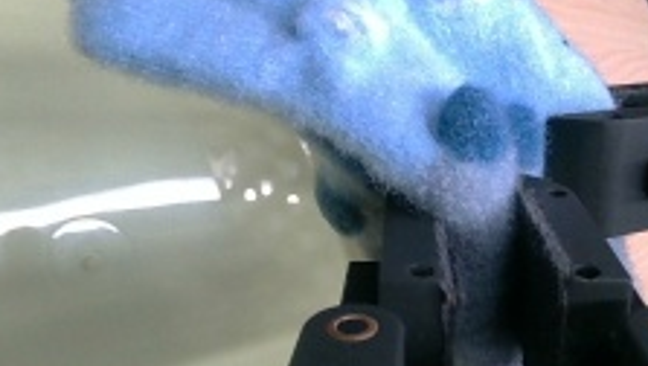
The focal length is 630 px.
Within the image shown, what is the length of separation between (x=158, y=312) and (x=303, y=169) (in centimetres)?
8.5

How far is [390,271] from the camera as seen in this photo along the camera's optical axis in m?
0.08

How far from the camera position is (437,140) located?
9.2 centimetres

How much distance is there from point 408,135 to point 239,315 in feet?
0.50

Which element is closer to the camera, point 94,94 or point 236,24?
point 236,24

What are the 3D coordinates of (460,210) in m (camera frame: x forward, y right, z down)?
(0.092, 0.020, 0.004)

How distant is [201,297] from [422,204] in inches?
5.69

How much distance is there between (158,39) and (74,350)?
13.3cm

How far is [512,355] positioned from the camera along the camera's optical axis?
0.299ft

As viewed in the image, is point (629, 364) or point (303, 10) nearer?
point (629, 364)

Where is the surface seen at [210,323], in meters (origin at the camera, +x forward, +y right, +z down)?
(0.220, -0.037, 0.048)

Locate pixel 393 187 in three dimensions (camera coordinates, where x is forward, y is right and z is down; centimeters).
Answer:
(9.6, 1.1, 0.1)

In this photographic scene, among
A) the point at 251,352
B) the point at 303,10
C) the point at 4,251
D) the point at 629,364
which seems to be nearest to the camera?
the point at 629,364

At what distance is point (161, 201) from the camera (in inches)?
8.93

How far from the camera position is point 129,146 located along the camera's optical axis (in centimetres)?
22.8

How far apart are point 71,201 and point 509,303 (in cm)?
15.9

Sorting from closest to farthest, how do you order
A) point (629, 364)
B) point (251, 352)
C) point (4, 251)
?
point (629, 364) → point (4, 251) → point (251, 352)

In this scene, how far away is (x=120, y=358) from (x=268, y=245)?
0.216 ft

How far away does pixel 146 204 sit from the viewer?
0.22 meters

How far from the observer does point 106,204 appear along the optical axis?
8.51 inches

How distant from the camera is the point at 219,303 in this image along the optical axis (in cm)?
22.5

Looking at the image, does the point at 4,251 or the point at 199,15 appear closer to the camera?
the point at 199,15

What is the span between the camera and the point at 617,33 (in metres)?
0.55
